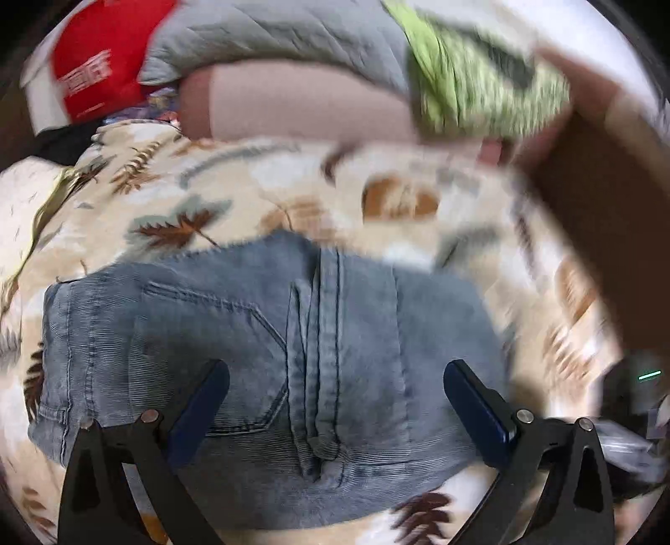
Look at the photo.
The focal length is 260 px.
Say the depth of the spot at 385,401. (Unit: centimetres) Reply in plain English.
The camera sees the spot at 385,401 at a depth of 17.3 centimetres.
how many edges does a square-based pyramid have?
Eight edges
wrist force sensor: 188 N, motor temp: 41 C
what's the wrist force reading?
The wrist force sensor reads 188 N.
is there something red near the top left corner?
Yes, there is.
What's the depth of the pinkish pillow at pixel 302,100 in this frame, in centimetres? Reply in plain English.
The distance from the camera to the pinkish pillow at pixel 302,100 is 40.6 centimetres.
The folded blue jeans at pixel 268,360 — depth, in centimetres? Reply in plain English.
The folded blue jeans at pixel 268,360 appears at a camera distance of 18.0 centimetres.
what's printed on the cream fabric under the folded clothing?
It has a print of leaves and ferns, mostly in brown and grey-green tones.
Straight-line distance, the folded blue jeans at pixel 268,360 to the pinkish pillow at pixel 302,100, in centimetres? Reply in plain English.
Measured point to point, the folded blue jeans at pixel 268,360 and the pinkish pillow at pixel 302,100 are 48.0 centimetres apart.
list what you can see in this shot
Folded denim, a patterned cloth under it, a pink cushion, a grey pillow, a red item, a green cloth and two gripper jaws.
